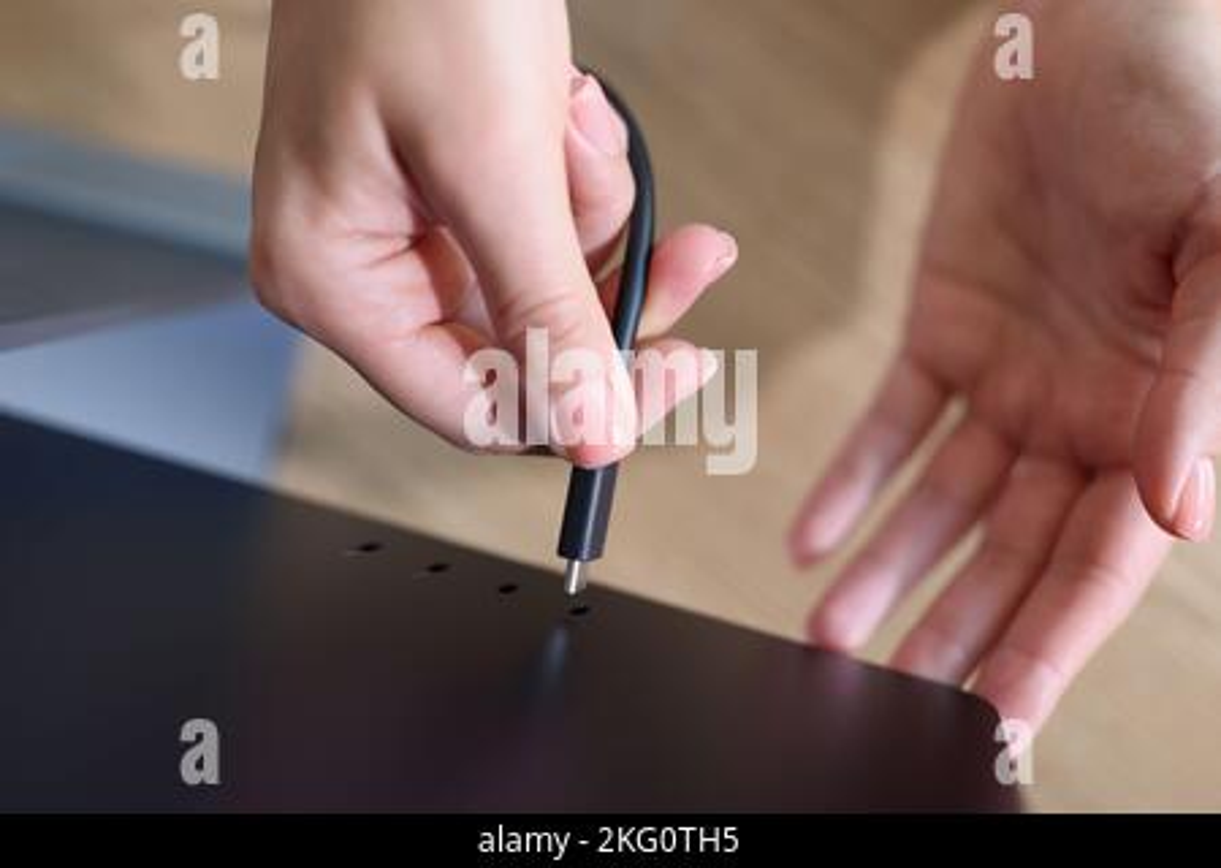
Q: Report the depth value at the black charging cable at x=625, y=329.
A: That's 45 centimeters.
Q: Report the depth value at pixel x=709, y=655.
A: That's 45 centimeters.
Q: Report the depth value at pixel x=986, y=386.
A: That's 59 centimeters.
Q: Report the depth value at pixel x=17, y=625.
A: That's 44 centimeters.
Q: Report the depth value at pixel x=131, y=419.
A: That's 59 centimeters.
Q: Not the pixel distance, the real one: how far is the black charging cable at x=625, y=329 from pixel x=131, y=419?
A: Around 19 centimeters.
